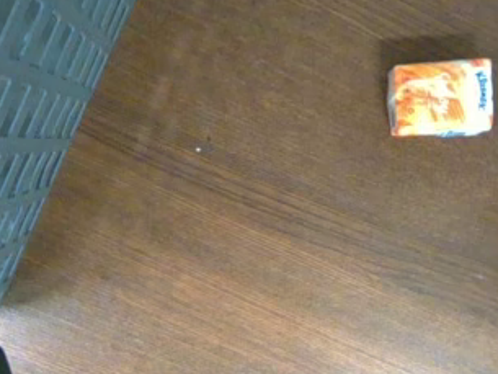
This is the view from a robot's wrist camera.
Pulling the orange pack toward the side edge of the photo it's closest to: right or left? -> Right.
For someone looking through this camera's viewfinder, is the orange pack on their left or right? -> Right.
